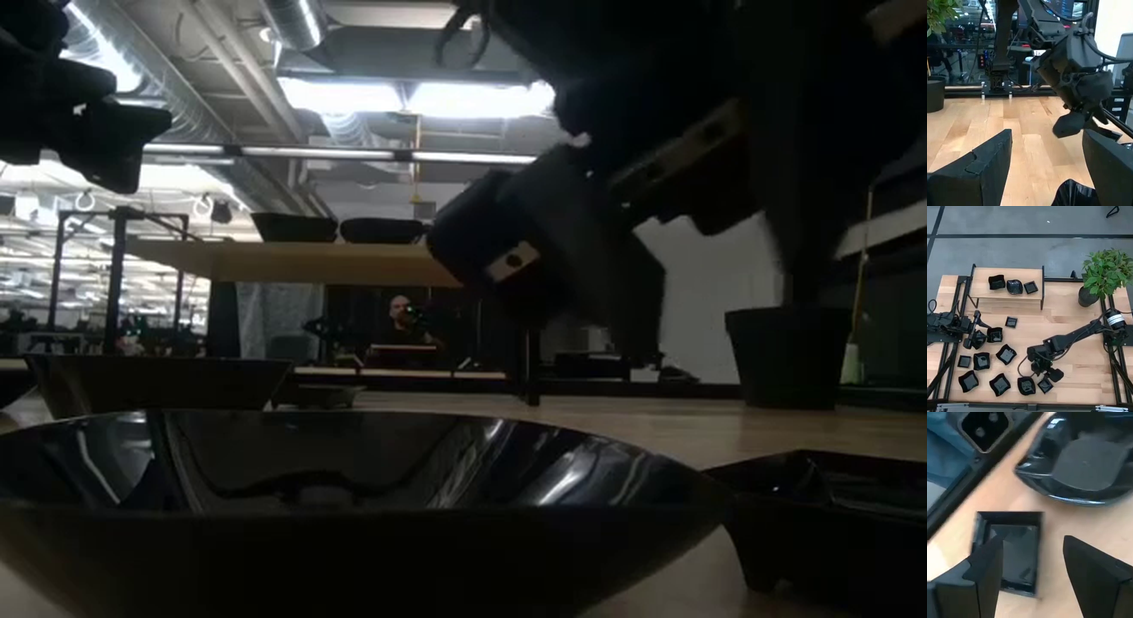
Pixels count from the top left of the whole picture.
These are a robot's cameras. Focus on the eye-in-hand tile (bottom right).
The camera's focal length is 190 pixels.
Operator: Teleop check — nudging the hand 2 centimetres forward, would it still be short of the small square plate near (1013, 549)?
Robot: Yes
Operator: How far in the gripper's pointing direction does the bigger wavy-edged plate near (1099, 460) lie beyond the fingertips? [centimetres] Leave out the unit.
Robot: 5
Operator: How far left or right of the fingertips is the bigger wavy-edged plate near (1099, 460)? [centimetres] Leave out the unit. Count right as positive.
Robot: +6
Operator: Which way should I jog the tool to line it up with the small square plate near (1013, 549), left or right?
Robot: left
